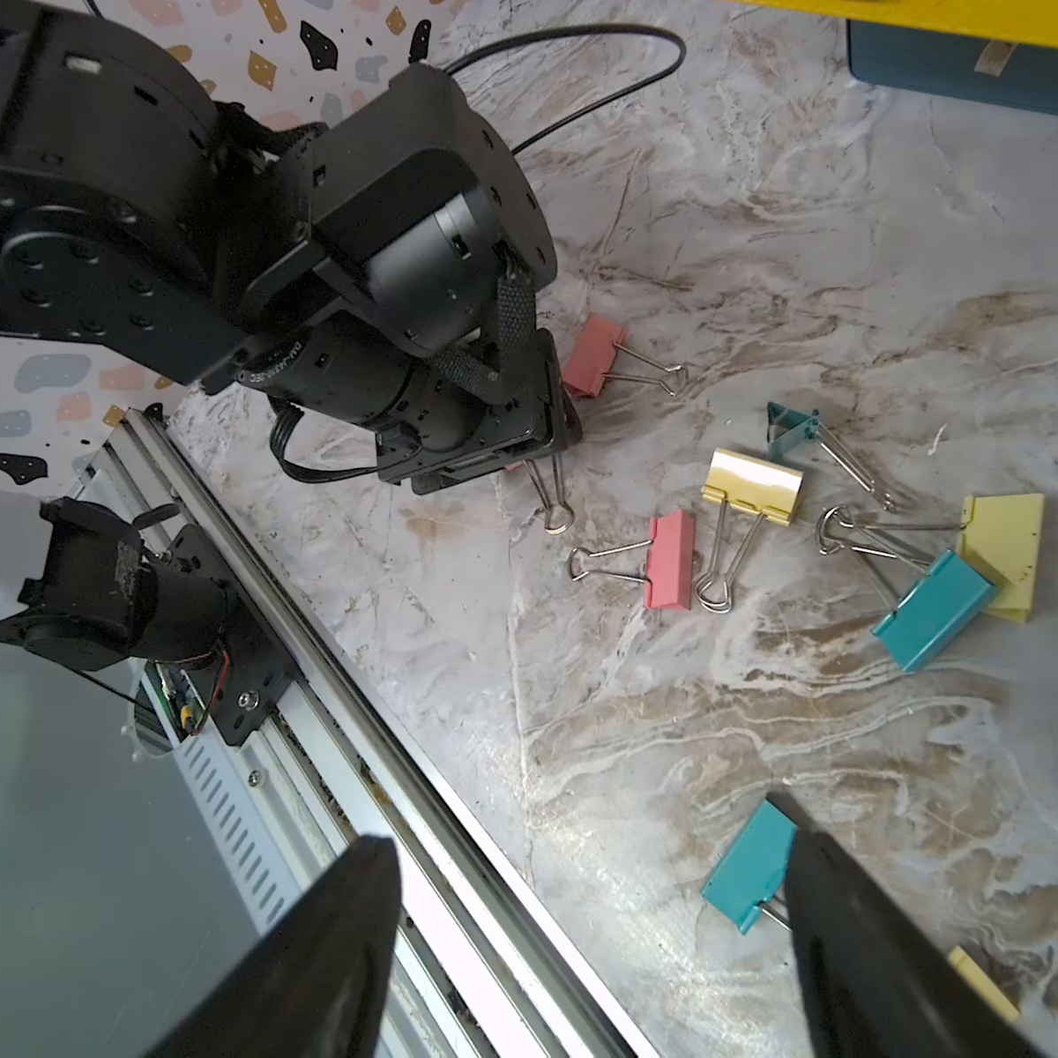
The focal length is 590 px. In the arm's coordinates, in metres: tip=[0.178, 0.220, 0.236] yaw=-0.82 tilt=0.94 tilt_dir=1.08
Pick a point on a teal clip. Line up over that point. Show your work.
Teal clip: pixel (745, 883)
Where the gripper would land: (785, 820)
Offset right in the picture ≈ -0.018 m
Offset up in the picture ≈ -0.024 m
Picture right, in the arm's axes = (cos(yaw), sin(yaw)) = (cos(-0.82), sin(-0.82)) = (0.682, -0.731)
Picture up, in the arm's axes = (-sin(yaw), cos(yaw)) = (0.731, 0.682)
Move = offset right * picture right + offset up * picture up = -0.018 * (0.682, -0.731) + (-0.024) * (0.731, 0.682) = (-0.030, -0.003) m
Goal = tip + move = (0.178, 0.220) + (-0.030, -0.003) = (0.148, 0.217) m
Length of the move = sqrt((-0.030)^2 + (-0.003)^2) = 0.030 m
Lined up already (within 0.02 m)? 0.030 >= 0.02, so no
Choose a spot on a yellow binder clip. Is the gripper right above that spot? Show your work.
Yellow binder clip: pixel (757, 487)
Where the gripper would land: (785, 820)
Offset right in the picture ≈ 0.006 m (measured parallel to the ground, though from here the point appears left of the landing spot)
Offset up in the picture ≈ 0.154 m
Picture right, in the arm's axes = (cos(yaw), sin(yaw)) = (cos(-0.82), sin(-0.82)) = (0.682, -0.731)
Picture up, in the arm's axes = (-sin(yaw), cos(yaw)) = (0.731, 0.682)
Move = offset right * picture right + offset up * picture up = 0.006 * (0.682, -0.731) + 0.154 * (0.731, 0.682) = (0.117, 0.101) m
Goal = tip + move = (0.178, 0.220) + (0.117, 0.101) = (0.295, 0.321) m
Length of the move = sqrt(0.117^2 + 0.101^2) = 0.155 m
Lined up (within 0.02 m)? 0.155 >= 0.02, so no
